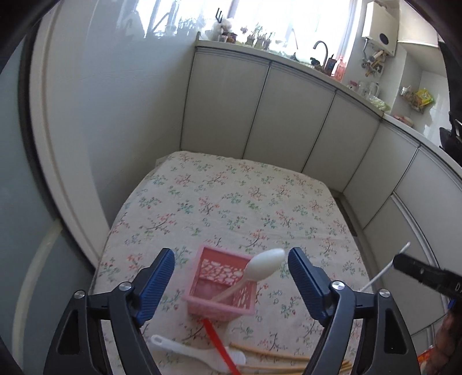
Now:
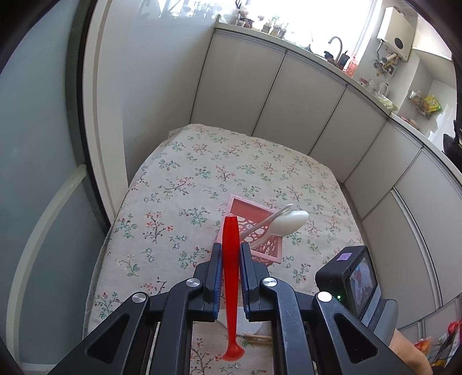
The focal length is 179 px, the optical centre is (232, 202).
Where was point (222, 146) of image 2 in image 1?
[206, 175]
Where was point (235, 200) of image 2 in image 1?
[205, 248]
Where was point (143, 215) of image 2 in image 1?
[124, 258]
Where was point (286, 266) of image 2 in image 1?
[273, 302]
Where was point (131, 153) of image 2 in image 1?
[117, 186]
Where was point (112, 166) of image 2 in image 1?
[87, 215]
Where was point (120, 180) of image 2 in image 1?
[99, 225]
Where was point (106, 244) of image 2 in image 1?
[93, 288]
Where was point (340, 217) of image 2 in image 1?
[336, 237]
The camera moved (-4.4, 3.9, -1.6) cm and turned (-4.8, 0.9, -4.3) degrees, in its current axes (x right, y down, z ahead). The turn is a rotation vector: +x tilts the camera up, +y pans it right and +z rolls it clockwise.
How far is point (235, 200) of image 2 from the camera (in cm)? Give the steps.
Match in image 1: (205, 248)
Lens distortion: small
Without the rotation = (205, 248) rotated by (4.8, -0.9, 4.3) degrees = (200, 230)
Shift in x = 200 − 235 = -35 px
Pixels from centre = 200 − 232 = -32 px
Depth = (focal length × move right − pixels from centre × move ahead) ÷ shift = (179 × (-4.4) − (-32) × (-1.6)) ÷ (-35) = (-787.6 − 51.2) ÷ (-35) = -838.8 ÷ (-35) = 24.0 cm
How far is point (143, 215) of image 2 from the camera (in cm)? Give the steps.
Match in image 1: (124, 258)
Lens distortion: too large to triangulate
Depth ≈ 27.7 cm
